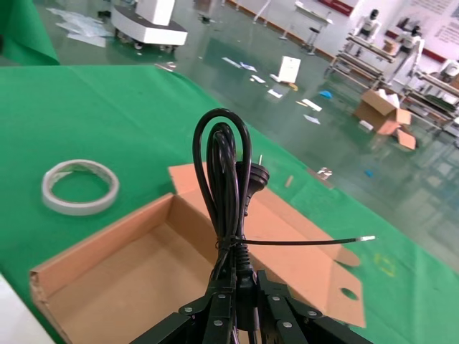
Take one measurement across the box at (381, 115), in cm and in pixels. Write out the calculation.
Real span: about 58.0 cm
Edge pixels: (360, 103), (399, 125)
Apparent span = sqrt((399 - 360)^2 + (125 - 103)^2) = 45 px
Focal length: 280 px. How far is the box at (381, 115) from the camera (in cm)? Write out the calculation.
Depth = focal length * real span / apparent span = 280 * 58.0 / 45 = 360.9 cm
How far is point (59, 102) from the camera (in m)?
0.503
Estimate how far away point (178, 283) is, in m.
0.329
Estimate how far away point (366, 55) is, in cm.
594.2
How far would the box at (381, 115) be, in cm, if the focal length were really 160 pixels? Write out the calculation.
Depth = focal length * real span / apparent span = 160 * 58.0 / 45 = 206.2 cm
